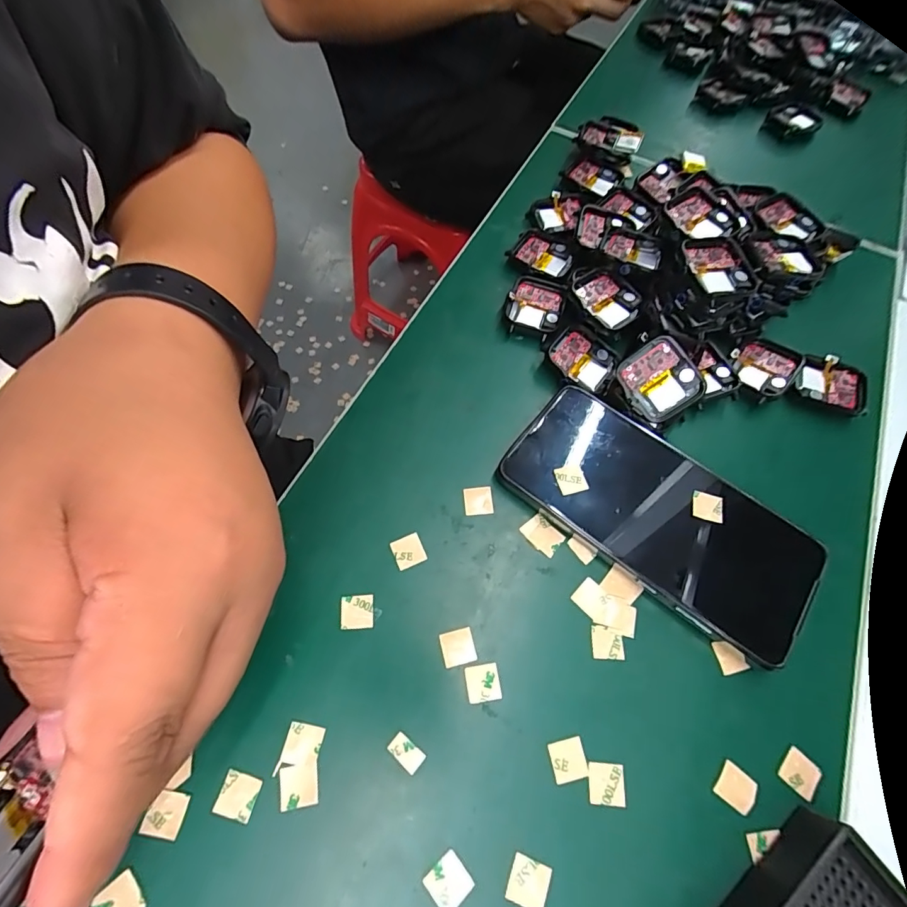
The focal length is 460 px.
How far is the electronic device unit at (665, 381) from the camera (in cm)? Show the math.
Edge pixels: (629, 409), (693, 362)
Real size parallel to the image plane ≈ 4.5 cm
Size in pixels = √((693 - 629)² + (409 - 362)²) = 79 px
Distance from the camera = focal length · real size / size in pixels = 460 · 4.5 / 79 = 26.2 cm
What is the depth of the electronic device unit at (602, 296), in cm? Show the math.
Edge pixels: (580, 275), (631, 323)
Real size parallel to the image plane ≈ 4.4 cm
Size in pixels = √((631 - 580)² + (323 - 275)²) = 70 px
Distance from the camera = focal length · real size / size in pixels = 460 · 4.4 / 70 = 28.9 cm
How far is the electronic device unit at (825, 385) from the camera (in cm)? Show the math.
Edge pixels: (795, 378), (866, 403)
Real size parallel to the image plane ≈ 4.8 cm
Size in pixels = √((866 - 795)² + (403 - 378)²) = 75 px
Distance from the camera = focal length · real size / size in pixels = 460 · 4.8 / 75 = 29.4 cm
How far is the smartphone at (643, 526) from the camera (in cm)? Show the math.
Edge pixels: (521, 433), (804, 617)
Real size parallel to the image plane ≈ 18.3 cm
Size in pixels = √((804 - 521)² + (617 - 433)²) = 338 px
Distance from the camera = focal length · real size / size in pixels = 460 · 18.3 / 338 = 24.9 cm
